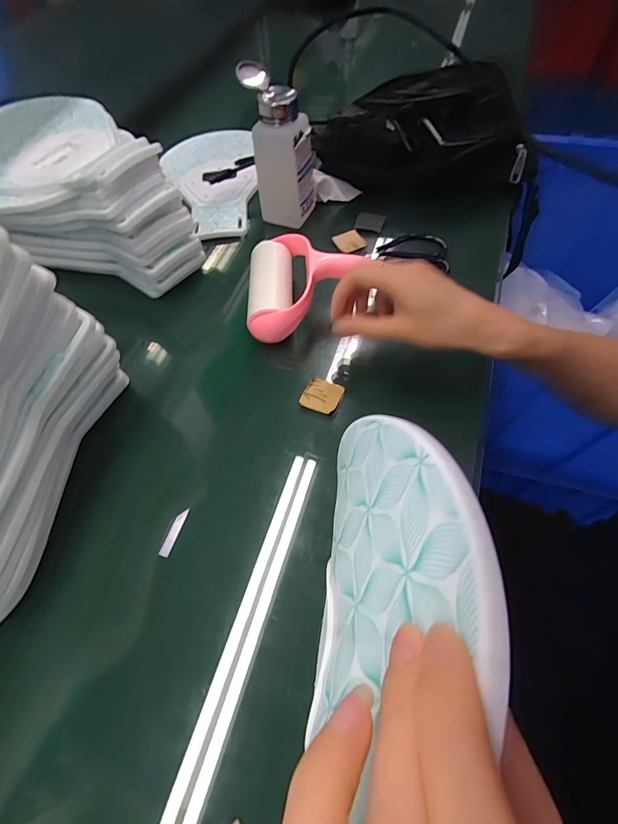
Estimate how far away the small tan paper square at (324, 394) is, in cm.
34.8
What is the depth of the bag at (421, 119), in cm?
48.1
